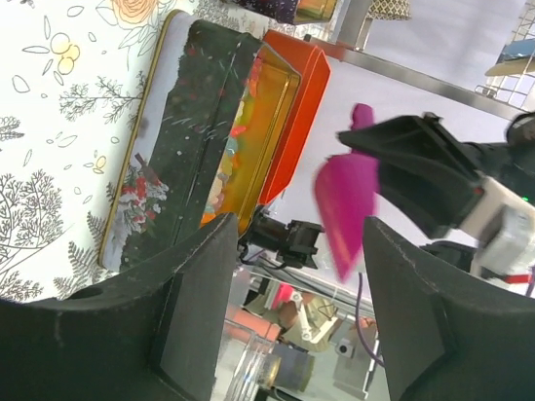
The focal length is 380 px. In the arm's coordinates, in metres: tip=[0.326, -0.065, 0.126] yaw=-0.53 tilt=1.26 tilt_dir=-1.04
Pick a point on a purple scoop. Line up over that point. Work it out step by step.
Purple scoop: at (345, 184)
Spot straight below the gripper: (45, 127)
Gap right in the image ≈ 0.047 m
Gap up in the image ≈ -0.127 m
Image right, in the arm's axes = (cos(yaw), sin(yaw)) = (cos(-0.53), sin(-0.53)) = (0.863, -0.506)
Image up, in the arm's axes = (-sin(yaw), cos(yaw)) = (0.506, 0.863)
Move = gap right · image right + gap up · image up = 0.047 · (0.863, -0.506) + (-0.127) · (0.506, 0.863) = (-0.024, -0.133) m
New position = tip + move = (0.326, -0.065) + (-0.024, -0.133) = (0.302, -0.198) m
Distance to move = √((-0.024)² + (-0.133)²) = 0.135 m
Lined up to begin with (within 0.02 m)? 0.135 ≥ 0.02, so no
